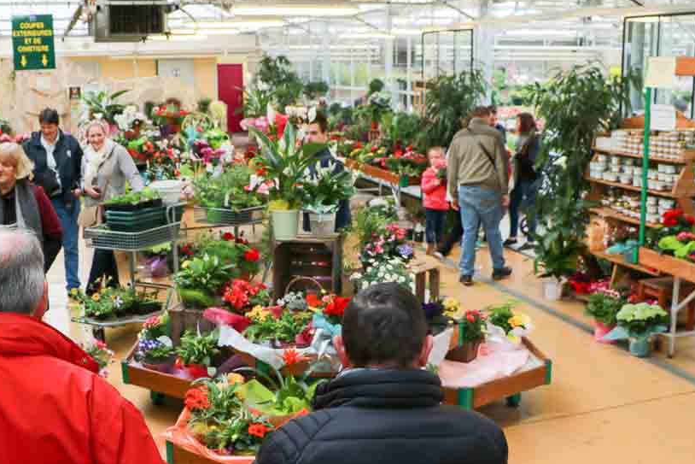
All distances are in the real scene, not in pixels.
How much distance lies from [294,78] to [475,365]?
51.8ft

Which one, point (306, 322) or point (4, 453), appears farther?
point (306, 322)

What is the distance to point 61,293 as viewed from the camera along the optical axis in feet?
25.5

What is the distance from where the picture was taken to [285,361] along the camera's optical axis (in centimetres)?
438

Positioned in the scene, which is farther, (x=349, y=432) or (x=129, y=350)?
(x=129, y=350)

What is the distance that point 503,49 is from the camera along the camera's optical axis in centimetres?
1764

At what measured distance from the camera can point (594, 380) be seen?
5736 mm

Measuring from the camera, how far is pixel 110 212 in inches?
256

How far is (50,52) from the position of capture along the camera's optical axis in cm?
1207

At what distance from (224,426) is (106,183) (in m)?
3.89

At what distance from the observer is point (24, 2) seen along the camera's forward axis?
881 inches

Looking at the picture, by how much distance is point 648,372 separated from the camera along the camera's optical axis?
5.87 metres

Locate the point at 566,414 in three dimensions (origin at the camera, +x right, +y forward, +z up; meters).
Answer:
(1.24, 5.18, -1.03)

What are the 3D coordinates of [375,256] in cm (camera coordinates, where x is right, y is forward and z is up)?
(18, 579, -16)

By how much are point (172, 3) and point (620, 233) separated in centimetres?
645

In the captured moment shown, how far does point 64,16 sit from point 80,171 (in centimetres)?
1748

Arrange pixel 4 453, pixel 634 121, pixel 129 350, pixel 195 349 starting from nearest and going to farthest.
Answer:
pixel 4 453 < pixel 195 349 < pixel 129 350 < pixel 634 121

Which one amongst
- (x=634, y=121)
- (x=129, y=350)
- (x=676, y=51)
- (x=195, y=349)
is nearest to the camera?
(x=195, y=349)

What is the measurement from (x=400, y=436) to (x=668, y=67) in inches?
180

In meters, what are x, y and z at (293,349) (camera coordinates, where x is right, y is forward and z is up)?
(-0.27, 4.57, -0.59)

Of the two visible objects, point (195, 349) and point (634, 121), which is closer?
point (195, 349)

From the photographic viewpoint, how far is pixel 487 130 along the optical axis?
787 cm

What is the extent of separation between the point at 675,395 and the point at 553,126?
9.22ft
